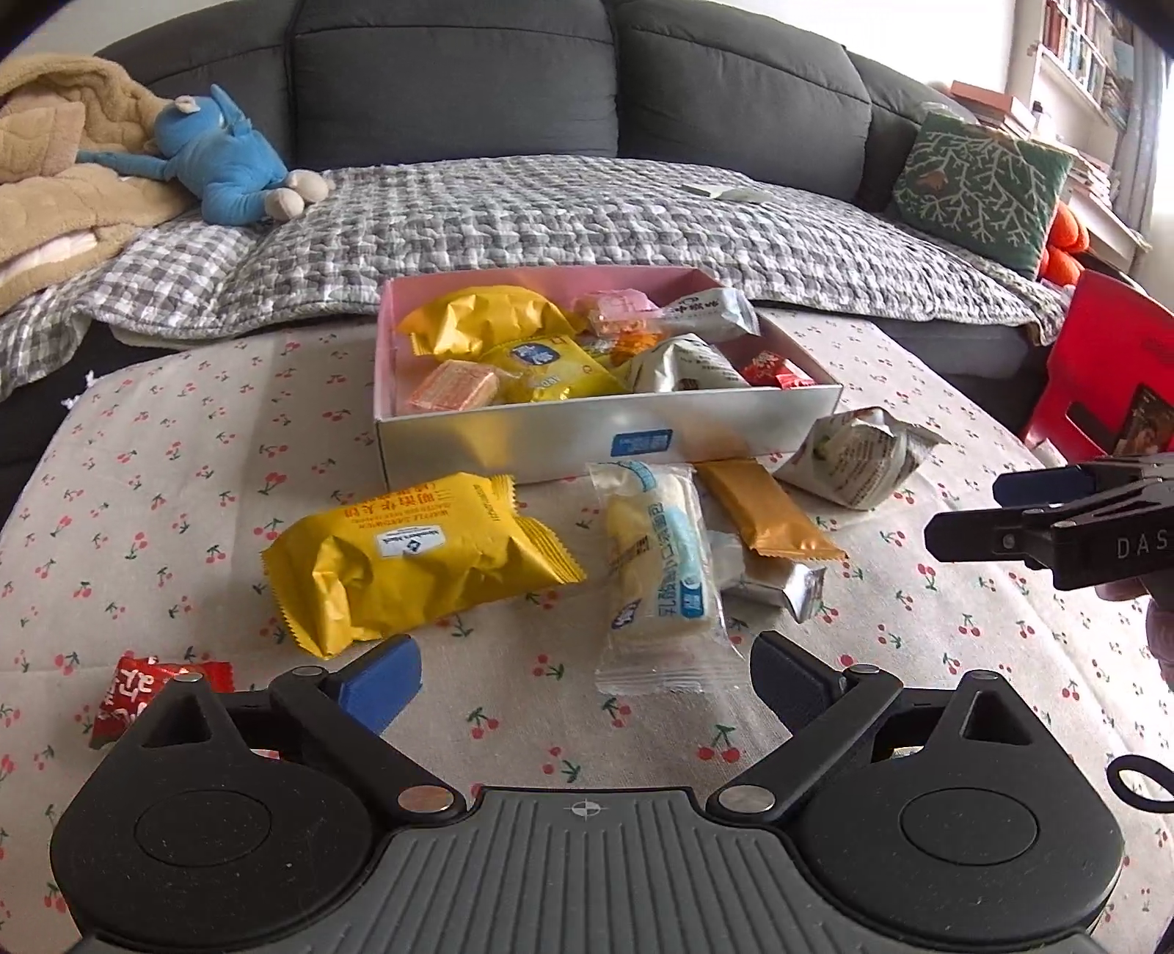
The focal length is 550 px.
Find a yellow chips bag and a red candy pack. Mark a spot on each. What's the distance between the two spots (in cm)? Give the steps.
Yellow chips bag: at (389, 564), depth ≈ 18.2 cm
Red candy pack: at (136, 680), depth ≈ 13.2 cm
Offset in the image plane ≈ 9.2 cm
Depth offset = 18.2 − 13.2 = 5.0 cm
Distance = √(offset in the image plane² + depth offset²) = √(9.2² + 5.0²) = 10.5 cm
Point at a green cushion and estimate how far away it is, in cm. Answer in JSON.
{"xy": [984, 190], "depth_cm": 77.3}
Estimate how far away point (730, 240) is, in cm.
47.6
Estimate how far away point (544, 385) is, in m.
0.287
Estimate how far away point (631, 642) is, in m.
0.193
